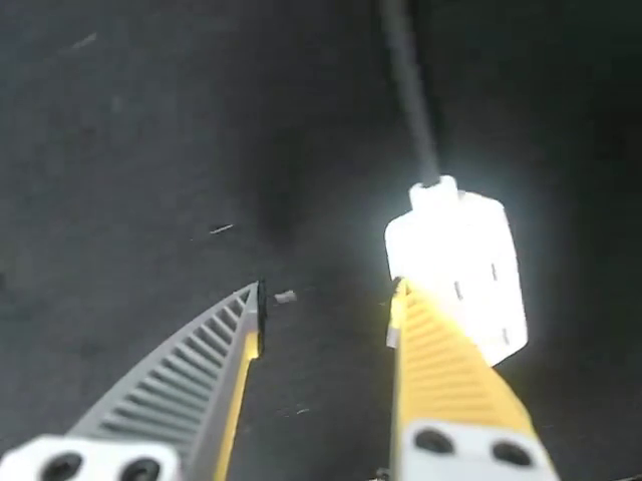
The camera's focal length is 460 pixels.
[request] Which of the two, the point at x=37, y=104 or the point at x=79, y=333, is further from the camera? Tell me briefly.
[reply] the point at x=79, y=333
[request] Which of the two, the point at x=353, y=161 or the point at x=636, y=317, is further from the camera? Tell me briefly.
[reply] the point at x=636, y=317
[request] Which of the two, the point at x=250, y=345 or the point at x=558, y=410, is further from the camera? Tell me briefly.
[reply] the point at x=558, y=410
